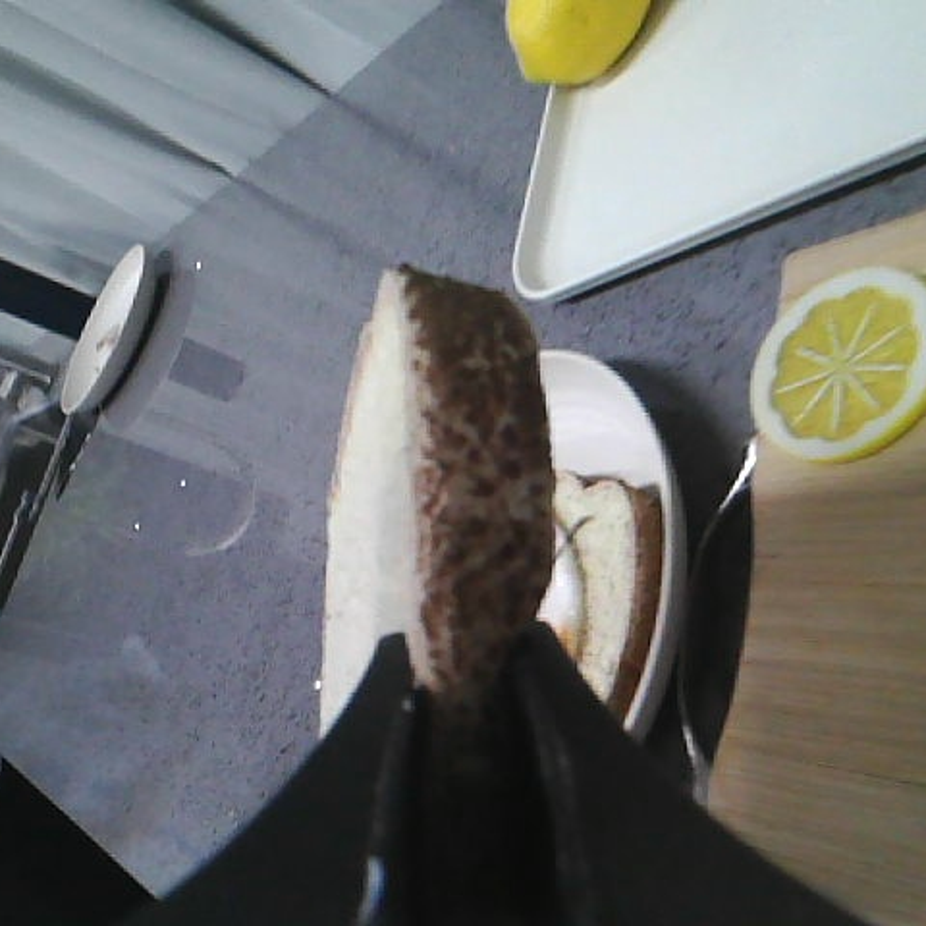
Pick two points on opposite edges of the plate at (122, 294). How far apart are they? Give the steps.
True span: about 19.5 cm
Opposite edges: (75, 411), (147, 255)
Span in the image = sqrt((147 - 75)^2 + (411 - 255)^2) = 172 px
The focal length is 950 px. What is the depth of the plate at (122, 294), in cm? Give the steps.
Depth = focal length * true span / span in the image = 950 * 19.5 / 172 = 107.7 cm
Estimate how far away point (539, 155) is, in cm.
46.6
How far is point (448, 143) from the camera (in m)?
0.60
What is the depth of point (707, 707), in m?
0.28
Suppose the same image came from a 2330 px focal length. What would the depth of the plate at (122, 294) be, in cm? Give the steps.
Depth = focal length * true span / span in the image = 2330 * 19.5 / 172 = 264.2 cm
